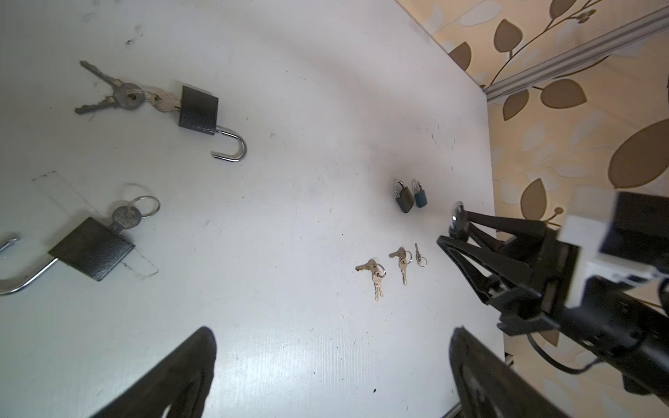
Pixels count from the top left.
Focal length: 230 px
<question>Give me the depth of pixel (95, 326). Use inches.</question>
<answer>~6.4 inches.</answer>
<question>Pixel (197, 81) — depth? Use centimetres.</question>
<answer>~21.5 centimetres.</answer>
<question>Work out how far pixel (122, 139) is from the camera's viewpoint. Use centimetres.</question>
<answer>~17.9 centimetres.</answer>
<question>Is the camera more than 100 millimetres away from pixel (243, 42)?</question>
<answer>Yes.</answer>
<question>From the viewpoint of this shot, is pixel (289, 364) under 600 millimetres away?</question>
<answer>Yes.</answer>
